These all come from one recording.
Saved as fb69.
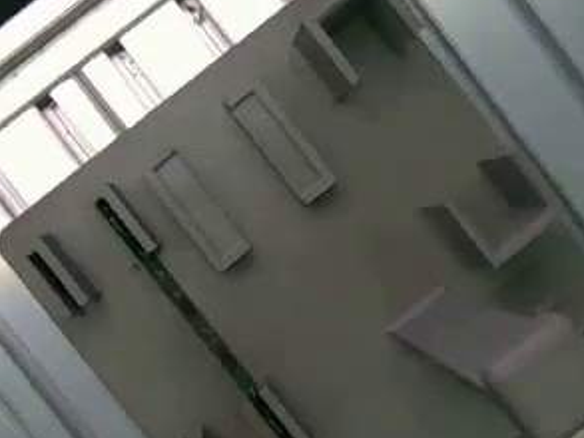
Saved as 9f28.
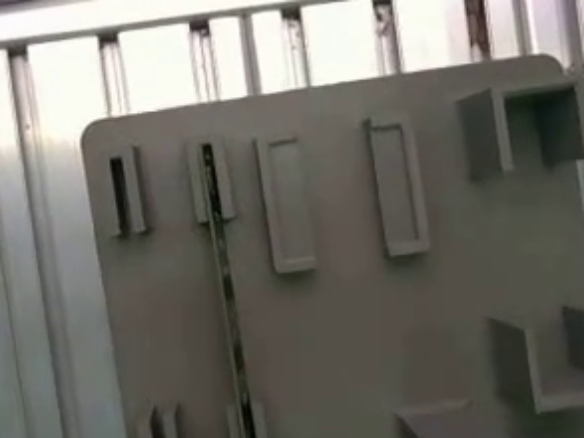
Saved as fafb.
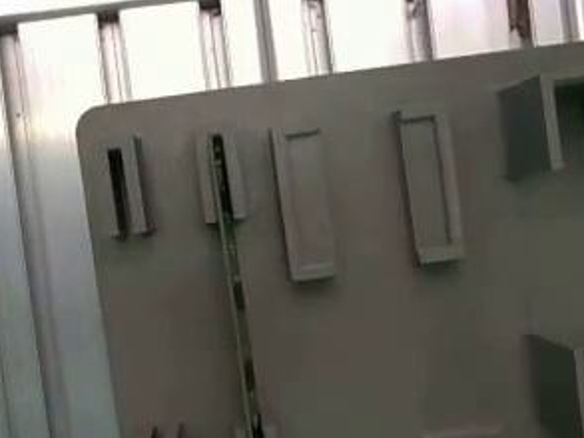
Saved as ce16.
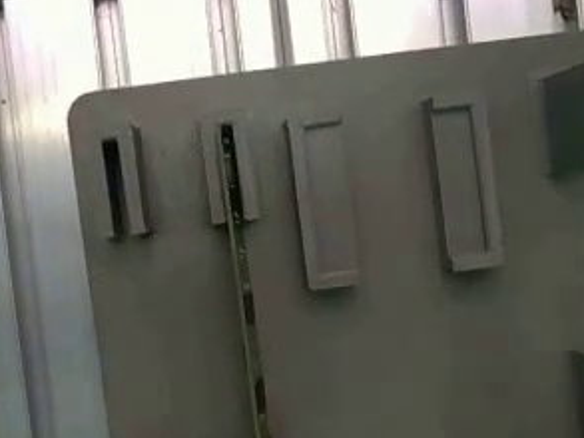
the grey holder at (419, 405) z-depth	27 centimeters
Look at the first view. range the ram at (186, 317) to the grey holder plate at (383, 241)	9 centimeters
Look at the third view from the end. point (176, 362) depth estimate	33 centimeters
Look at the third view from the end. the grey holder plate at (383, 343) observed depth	34 centimeters
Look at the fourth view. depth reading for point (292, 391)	27 centimeters
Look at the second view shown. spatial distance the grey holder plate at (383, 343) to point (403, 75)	11 centimeters
